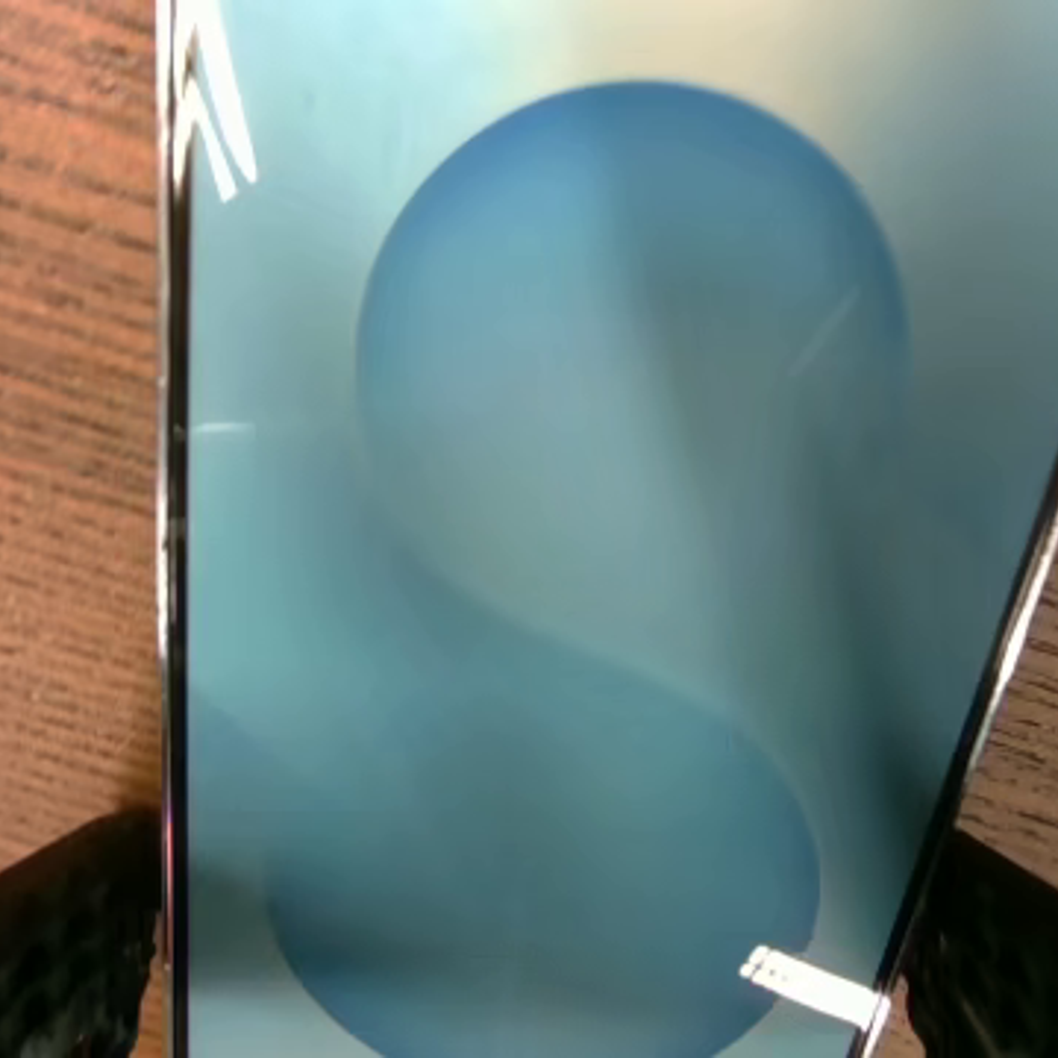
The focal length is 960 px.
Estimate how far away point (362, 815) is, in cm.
8.9
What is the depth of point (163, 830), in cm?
9.4
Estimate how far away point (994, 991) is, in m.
0.082
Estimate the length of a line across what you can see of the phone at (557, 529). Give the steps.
Physical span ≈ 7.6 cm
Opposite edges: (163, 529), (1056, 529)
Span in pixels = 1056 - 163 = 893 px
